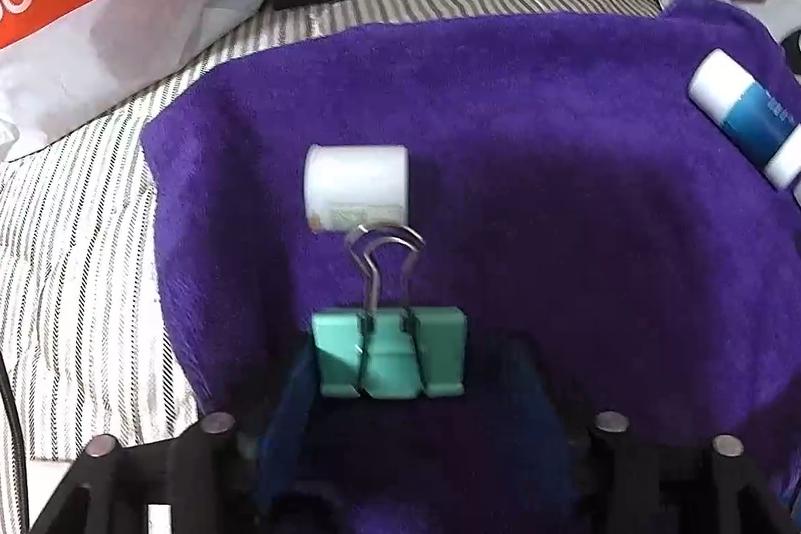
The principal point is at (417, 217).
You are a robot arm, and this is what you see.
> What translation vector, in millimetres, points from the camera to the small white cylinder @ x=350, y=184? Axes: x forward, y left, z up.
(125, 19, 15)
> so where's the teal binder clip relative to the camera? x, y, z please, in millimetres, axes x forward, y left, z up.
(111, 4, -32)
